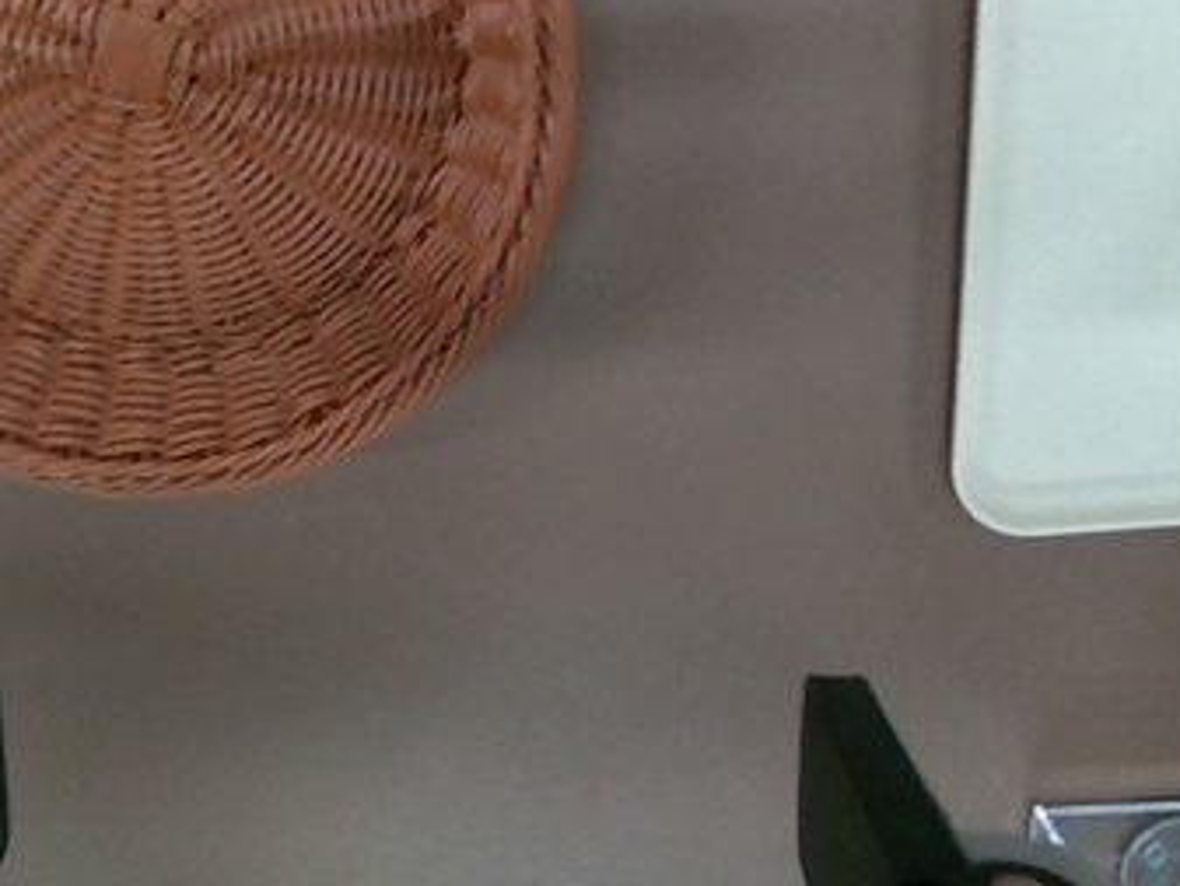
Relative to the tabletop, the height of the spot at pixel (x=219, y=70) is 16 mm.
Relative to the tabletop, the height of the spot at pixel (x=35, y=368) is 26 mm.
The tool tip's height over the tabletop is 340 mm.
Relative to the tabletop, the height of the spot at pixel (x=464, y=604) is 0 mm.
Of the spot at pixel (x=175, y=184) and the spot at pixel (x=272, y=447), the spot at pixel (x=175, y=184) is lower.
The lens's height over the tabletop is 476 mm.
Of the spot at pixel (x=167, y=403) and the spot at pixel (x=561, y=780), the spot at pixel (x=561, y=780) is lower.
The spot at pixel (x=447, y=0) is 18 mm above the tabletop.
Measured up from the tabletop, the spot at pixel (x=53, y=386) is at 30 mm.
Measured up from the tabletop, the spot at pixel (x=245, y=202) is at 16 mm.
